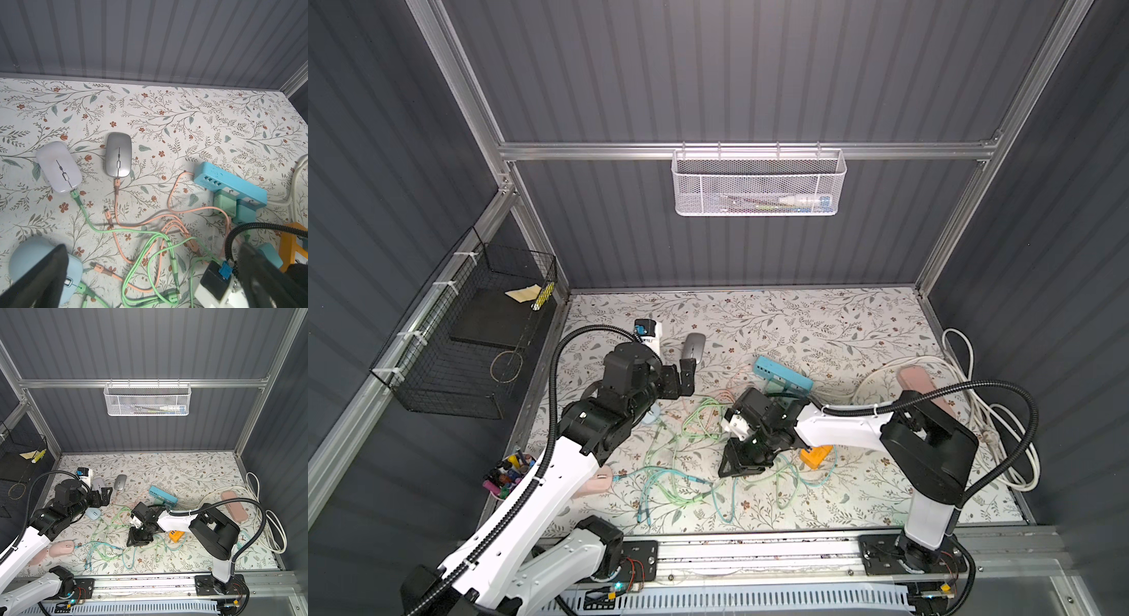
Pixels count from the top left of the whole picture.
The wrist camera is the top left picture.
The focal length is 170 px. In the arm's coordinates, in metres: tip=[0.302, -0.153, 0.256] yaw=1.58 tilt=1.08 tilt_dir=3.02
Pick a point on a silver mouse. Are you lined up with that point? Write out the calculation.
Silver mouse: at (118, 154)
Spot straight below the gripper: (119, 270)
Offset right in the image: about -0.024 m
Offset up in the image: about 0.196 m
Image right, in the arm's axes = (cos(yaw), sin(yaw)) = (cos(1.58), sin(1.58)) = (-0.009, 1.000)
Image up, in the arm's axes = (-sin(yaw), cos(yaw)) = (-1.000, -0.009)
Move = offset right * image right + offset up * image up = -0.024 * (-0.009, 1.000) + 0.196 * (-1.000, -0.009) = (-0.196, -0.026) m
Target = tip + move = (0.302, -0.153) + (-0.196, -0.026) = (0.106, -0.179) m
Length of the move = sqrt((-0.196)^2 + (-0.026)^2) = 0.198 m
Lined up (within 0.02 m)? 0.198 >= 0.02, so no
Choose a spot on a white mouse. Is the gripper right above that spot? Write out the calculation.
White mouse: at (58, 167)
Spot straight below the gripper: (119, 270)
Offset right in the image: about -0.133 m
Offset up in the image: about 0.155 m
Image right, in the arm's axes = (cos(yaw), sin(yaw)) = (cos(1.58), sin(1.58)) = (-0.009, 1.000)
Image up, in the arm's axes = (-sin(yaw), cos(yaw)) = (-1.000, -0.009)
Move = offset right * image right + offset up * image up = -0.133 * (-0.009, 1.000) + 0.155 * (-1.000, -0.009) = (-0.154, -0.134) m
Target = tip + move = (0.302, -0.153) + (-0.154, -0.134) = (0.148, -0.287) m
Length of the move = sqrt((-0.154)^2 + (-0.134)^2) = 0.204 m
Lined up (within 0.02 m)? 0.204 >= 0.02, so no
